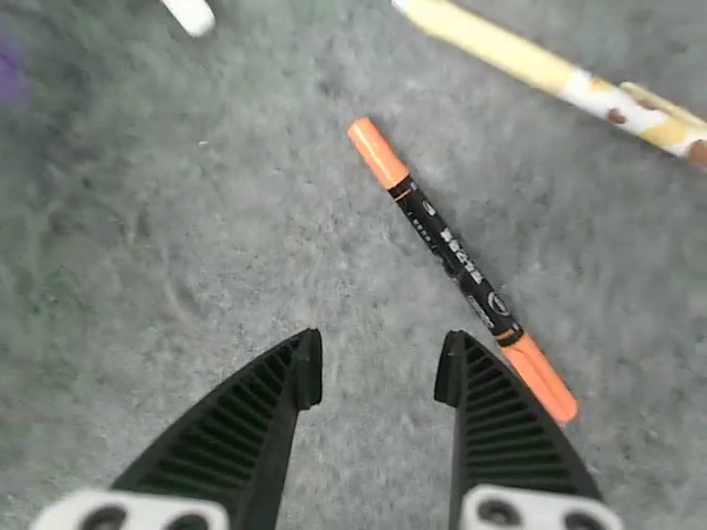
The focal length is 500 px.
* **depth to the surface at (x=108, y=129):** 0.177 m
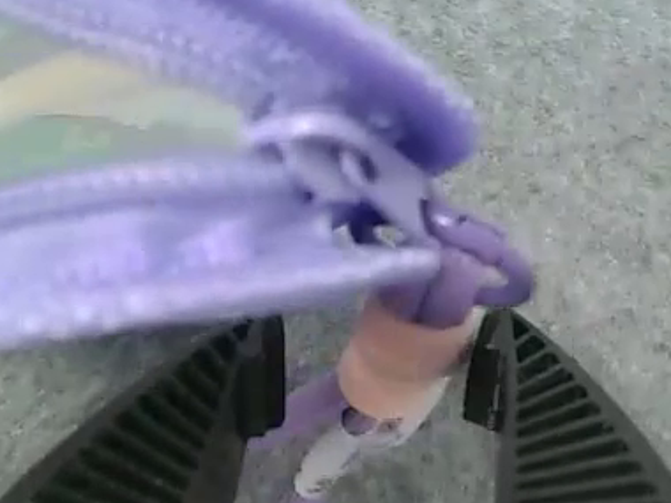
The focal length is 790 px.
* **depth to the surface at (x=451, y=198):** 0.276 m
